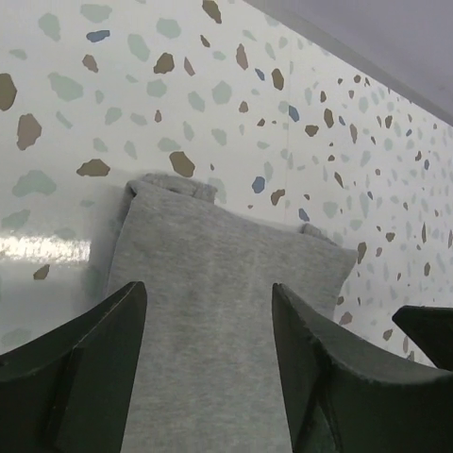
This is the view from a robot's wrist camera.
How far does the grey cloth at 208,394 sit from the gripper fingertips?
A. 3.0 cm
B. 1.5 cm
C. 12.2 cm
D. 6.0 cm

C. 12.2 cm

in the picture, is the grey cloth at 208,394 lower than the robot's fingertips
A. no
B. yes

B. yes

